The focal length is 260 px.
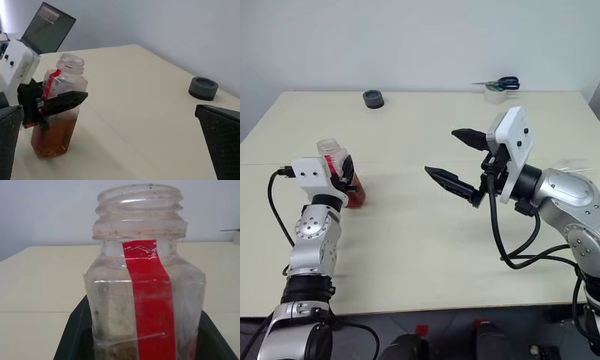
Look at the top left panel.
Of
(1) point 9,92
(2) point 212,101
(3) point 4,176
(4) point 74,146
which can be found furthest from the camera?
(2) point 212,101

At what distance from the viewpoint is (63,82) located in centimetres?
33.6

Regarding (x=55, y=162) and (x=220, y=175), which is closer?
(x=220, y=175)

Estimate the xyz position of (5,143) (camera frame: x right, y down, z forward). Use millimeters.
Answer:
(-36, 17, 78)

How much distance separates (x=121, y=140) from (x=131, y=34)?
0.569 meters

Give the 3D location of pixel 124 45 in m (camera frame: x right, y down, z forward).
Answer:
(0.016, -0.167, 0.976)

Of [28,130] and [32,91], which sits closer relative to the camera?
[32,91]

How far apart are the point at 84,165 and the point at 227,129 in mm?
330

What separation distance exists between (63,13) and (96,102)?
24.55 inches

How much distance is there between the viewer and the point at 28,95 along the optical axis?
31.5 cm

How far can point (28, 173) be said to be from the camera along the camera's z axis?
35.0 cm

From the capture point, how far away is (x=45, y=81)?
33.5 cm

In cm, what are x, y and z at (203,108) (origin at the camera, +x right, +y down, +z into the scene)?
(3.2, 0.7, 10.5)

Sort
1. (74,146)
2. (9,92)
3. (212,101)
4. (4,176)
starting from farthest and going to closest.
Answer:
(212,101)
(74,146)
(9,92)
(4,176)

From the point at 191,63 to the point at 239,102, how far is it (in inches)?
6.92

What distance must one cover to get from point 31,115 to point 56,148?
0.258ft

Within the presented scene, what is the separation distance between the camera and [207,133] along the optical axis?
4.00 inches

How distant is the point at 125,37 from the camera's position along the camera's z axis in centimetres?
96.9

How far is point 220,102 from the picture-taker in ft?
2.166

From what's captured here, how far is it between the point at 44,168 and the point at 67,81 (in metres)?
0.135

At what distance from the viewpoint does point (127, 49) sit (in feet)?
2.903

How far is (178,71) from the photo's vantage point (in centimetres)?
79.1

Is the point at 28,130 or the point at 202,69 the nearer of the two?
the point at 28,130
